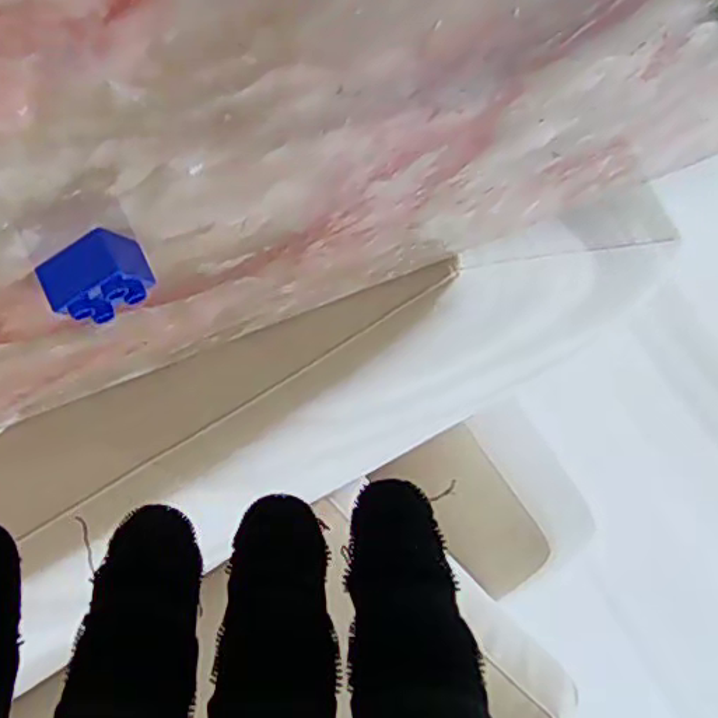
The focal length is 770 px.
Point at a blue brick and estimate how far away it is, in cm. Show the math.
Position in the image: (97, 273)
Opposite edges: (50, 305), (142, 251)
Size in the image = √((142 − 50)² + (305 − 251)²) = 107 px
Real size ≈ 4.0 cm
Depth = focal length × real size / size in the image = 770 × 4.0 / 107 = 28.8 cm
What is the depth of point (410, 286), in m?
0.591
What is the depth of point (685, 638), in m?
0.562
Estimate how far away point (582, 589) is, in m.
0.549
